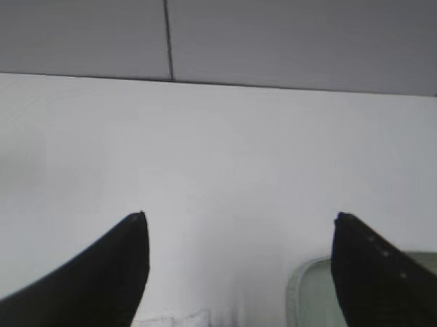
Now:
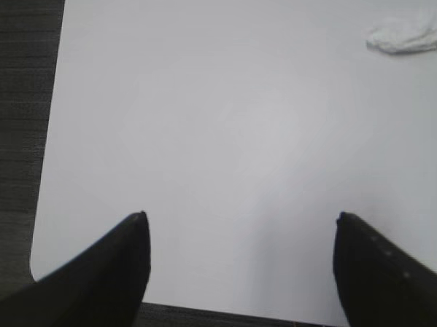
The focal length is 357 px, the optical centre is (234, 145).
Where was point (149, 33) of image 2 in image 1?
out of view
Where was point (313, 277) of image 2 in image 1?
out of view
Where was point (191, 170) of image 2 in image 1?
out of view
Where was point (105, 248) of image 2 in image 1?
on the gripper
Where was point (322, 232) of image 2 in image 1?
out of view
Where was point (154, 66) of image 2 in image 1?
out of view
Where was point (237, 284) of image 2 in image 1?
out of view
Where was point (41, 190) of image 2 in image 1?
out of view
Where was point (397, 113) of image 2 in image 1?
out of view
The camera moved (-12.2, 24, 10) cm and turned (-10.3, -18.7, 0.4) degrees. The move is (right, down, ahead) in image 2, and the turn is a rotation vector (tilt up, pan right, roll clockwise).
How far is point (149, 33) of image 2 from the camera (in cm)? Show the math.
Match in image 1: out of view, so can't triangulate
Depth ≈ 39.5 cm
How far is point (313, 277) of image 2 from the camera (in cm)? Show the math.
Match in image 1: out of view, so can't triangulate
Depth ≈ 33.0 cm
